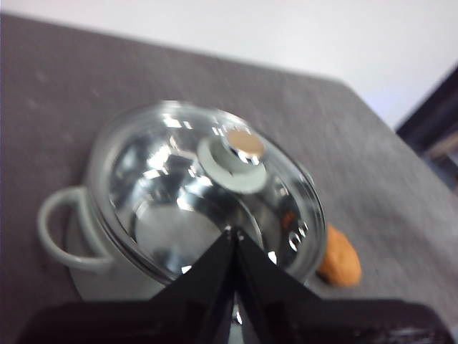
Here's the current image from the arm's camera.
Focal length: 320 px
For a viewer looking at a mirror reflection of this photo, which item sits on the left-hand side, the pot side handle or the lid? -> The lid
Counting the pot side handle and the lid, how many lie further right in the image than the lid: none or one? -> None
